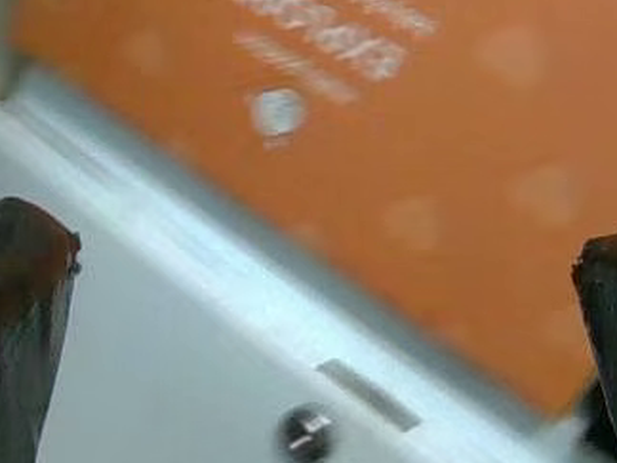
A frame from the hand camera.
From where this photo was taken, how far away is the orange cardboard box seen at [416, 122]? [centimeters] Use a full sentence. The orange cardboard box seen at [416, 122] appears at a camera distance of 34.6 centimeters.
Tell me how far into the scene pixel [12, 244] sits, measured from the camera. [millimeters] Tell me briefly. The camera sees pixel [12, 244] at a depth of 80 millimeters.
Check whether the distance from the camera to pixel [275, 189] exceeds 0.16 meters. Yes
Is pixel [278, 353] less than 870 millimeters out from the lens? Yes
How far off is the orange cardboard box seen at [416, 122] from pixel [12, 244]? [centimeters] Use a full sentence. Measured in 3D, the distance from pixel [12, 244] to the orange cardboard box seen at [416, 122] is 28.2 centimeters.
